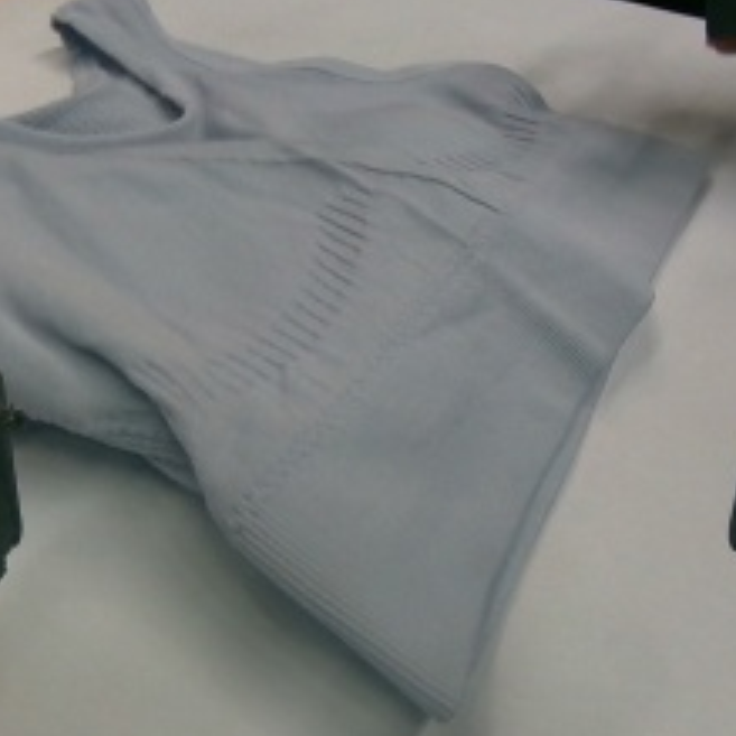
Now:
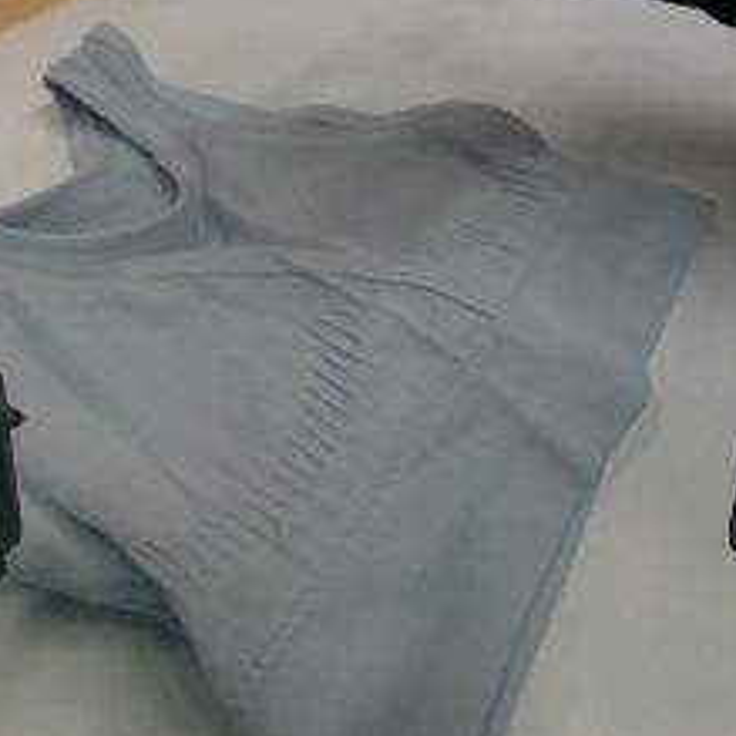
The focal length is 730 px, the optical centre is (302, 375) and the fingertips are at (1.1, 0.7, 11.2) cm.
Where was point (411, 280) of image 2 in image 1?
[420, 173]
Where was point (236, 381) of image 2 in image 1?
[241, 249]
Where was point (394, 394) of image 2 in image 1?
[402, 270]
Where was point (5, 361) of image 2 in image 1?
[6, 218]
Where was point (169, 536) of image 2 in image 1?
[171, 360]
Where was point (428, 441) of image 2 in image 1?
[435, 318]
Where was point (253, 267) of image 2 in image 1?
[261, 156]
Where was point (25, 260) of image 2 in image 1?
[27, 149]
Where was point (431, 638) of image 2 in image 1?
[438, 493]
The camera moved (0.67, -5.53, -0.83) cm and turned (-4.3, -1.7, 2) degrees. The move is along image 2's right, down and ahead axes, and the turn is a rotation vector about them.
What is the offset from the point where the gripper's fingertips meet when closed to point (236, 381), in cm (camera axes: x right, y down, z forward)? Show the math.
Same point in image 1: (241, 249)
Lens distortion: small
Without the rotation = (241, 249) rotated by (4.3, 1.7, -2) degrees = (257, 194)
Disparity in y = 194 − 381 = -187 px
Pixels from centre = 194 − 375 = -181 px
Depth = (focal length × move down − pixels from centre × move ahead) / disparity = (730 × (-5.53) − (-181) × (-0.83)) / (-187) = (-4036.9 − 150.23) / (-187) = -4187.13 / (-187) = 22.4 cm
Right of the camera = (x − centre x) × depth / focal length = (236 − 302) × 22.4 / 730 = -2.0 cm
Down from the camera = (y − centre y) × depth / focal length = (381 − 375) × 22.4 / 730 = 0.2 cm
Offset = (right, down, depth) − fingertips = (-2.0, 0.2, 22.4) − (1.1, 0.7, 11.2) = (-3.1, -0.5, 11.2) cm
Would closing now pinch that exact spot? no
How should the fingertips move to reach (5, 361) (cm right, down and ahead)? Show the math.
Same point in image 1: (6, 218)
Lens distortion: small
Without the rotation = (6, 218) rotated by (4.3, 1.7, -2) degrees = (19, 172)
Disparity in y = 172 − 361 = -189 px
Pixels from centre = 172 − 375 = -203 px
Depth = (focal length × move down − pixels from centre × move ahead) / disparity = (730 × (-5.53) − (-203) × (-0.83)) / (-189) = (-4036.9 − 168.49) / (-189) = -4205.39 / (-189) = 22.3 cm
Right of the camera = (x − centre x) × depth / focal length = (5 − 302) × 22.3 / 730 = -9.1 cm
Down from the camera = (y − centre y) × depth / focal length = (361 − 375) × 22.3 / 730 = -0.4 cm
Offset = (right, down, depth) − fingertips = (-9.1, -0.4, 22.3) − (1.1, 0.7, 11.2) = (-10.2, -1.1, 11.1) cm
Would closing now pinch that exact spot? no
